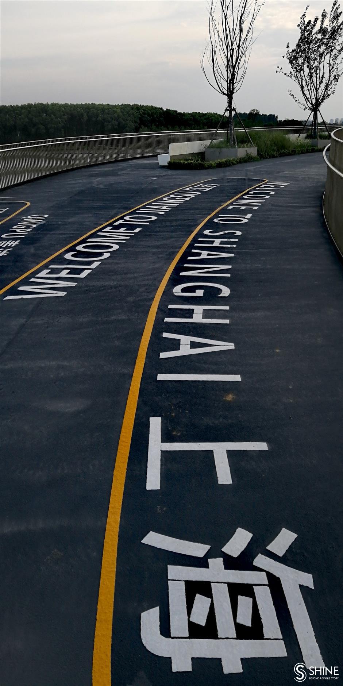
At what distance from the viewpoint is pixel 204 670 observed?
358 centimetres

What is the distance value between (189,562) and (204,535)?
331 millimetres

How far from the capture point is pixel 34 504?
512 centimetres

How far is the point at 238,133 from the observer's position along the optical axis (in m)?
41.6

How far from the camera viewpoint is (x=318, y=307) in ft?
32.2

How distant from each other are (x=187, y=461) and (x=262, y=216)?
1332 cm

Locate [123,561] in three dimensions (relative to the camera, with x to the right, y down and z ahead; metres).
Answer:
(-0.40, 1.82, 4.43)

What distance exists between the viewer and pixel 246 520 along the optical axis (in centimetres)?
484

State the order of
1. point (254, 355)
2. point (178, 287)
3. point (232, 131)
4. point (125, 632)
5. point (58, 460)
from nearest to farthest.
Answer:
point (125, 632), point (58, 460), point (254, 355), point (178, 287), point (232, 131)

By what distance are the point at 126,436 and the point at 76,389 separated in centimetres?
139

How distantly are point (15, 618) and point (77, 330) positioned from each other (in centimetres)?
565

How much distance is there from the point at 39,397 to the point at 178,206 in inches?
558

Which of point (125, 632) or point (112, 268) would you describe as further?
point (112, 268)

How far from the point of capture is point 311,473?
5.46m

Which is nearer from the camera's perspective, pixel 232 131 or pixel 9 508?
pixel 9 508

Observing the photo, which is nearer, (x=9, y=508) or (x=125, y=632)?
(x=125, y=632)

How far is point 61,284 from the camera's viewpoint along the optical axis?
37.8ft

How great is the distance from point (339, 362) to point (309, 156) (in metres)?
34.8

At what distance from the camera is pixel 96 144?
35562 millimetres

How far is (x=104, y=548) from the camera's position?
456 cm

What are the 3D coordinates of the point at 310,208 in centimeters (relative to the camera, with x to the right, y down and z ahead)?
(478, -462, 1831)

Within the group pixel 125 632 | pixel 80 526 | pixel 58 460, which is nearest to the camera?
pixel 125 632

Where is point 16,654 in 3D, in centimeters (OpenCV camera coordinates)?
(-107, 215, 369)
